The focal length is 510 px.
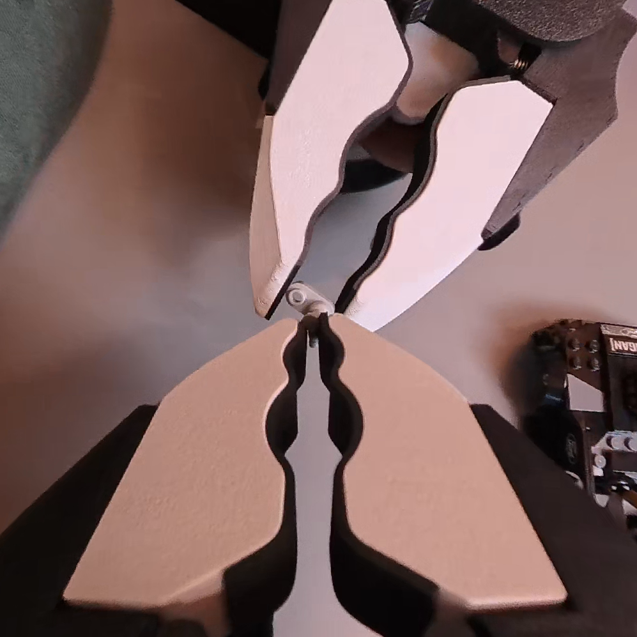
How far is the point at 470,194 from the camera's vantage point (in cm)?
14.8

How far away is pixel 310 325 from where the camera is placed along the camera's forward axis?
5.29 inches

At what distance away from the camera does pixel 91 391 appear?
0.21m

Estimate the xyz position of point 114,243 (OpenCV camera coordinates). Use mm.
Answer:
(-94, -33, 238)

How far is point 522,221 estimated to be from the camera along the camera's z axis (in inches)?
10.67

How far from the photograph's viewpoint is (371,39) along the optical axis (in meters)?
0.14

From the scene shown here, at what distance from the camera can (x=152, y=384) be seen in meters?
0.22

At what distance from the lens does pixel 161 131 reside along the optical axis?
0.26 meters

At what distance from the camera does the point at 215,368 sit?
0.347 ft

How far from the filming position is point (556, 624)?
0.193 ft
